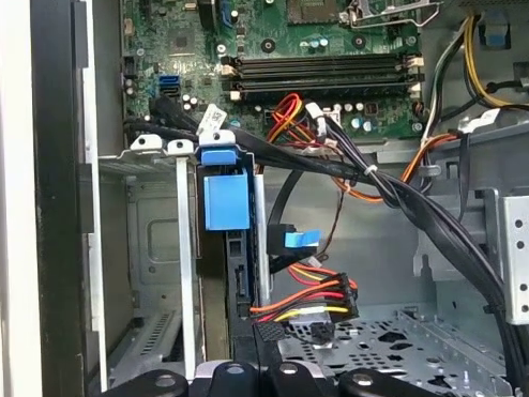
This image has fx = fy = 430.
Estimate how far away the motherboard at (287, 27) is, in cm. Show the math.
Physical span: about 24.2 cm
Edge pixels: (123, 27), (417, 27)
Span in pixels = 417 - 123 = 294 px
Depth = focal length * physical span / span in pixels = 430 * 24.2 / 294 = 35.4 cm
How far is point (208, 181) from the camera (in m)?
0.205
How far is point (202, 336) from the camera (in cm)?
20.8
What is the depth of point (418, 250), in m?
0.302
